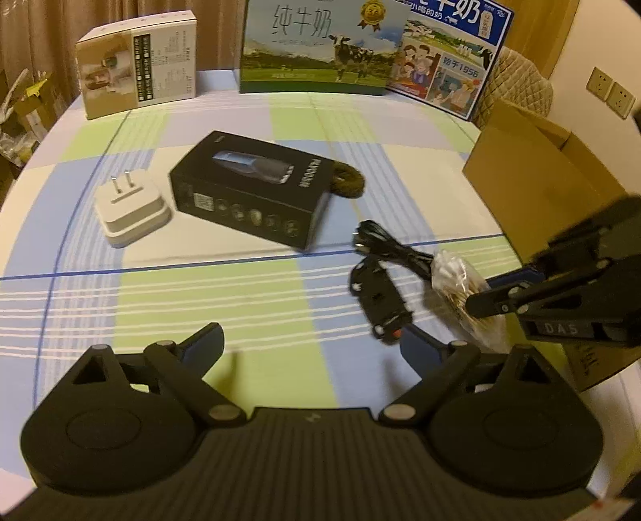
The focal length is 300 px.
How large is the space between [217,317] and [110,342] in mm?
84

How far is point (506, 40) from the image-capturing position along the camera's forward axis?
507mm

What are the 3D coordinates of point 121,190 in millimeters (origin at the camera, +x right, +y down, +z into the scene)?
(-162, -54, 214)

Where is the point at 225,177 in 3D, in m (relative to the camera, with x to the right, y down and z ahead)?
(-0.068, -0.060, 0.222)

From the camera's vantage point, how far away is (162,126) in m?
0.335

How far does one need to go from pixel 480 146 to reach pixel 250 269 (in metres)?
0.331

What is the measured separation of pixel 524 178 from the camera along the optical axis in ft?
0.884

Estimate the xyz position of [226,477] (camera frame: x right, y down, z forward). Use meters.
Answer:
(-0.015, 0.039, 0.041)

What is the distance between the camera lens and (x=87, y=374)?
0.220 ft

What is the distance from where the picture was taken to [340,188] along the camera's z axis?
11.51 inches

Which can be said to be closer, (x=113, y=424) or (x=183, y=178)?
(x=113, y=424)

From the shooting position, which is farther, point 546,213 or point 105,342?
point 546,213

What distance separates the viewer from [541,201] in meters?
0.249

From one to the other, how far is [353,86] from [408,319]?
1.450 feet

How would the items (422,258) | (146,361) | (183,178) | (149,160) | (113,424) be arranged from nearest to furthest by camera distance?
(113,424) → (146,361) → (183,178) → (422,258) → (149,160)

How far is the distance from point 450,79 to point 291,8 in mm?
343

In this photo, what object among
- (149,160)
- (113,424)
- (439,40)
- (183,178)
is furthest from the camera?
(439,40)

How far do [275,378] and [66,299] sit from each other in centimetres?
17.8

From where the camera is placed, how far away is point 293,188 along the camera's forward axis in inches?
8.98

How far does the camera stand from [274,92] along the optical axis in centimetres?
43.6

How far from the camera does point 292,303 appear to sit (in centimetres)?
21.8

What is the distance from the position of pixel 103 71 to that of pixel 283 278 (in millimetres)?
389

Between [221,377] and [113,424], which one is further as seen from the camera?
[221,377]
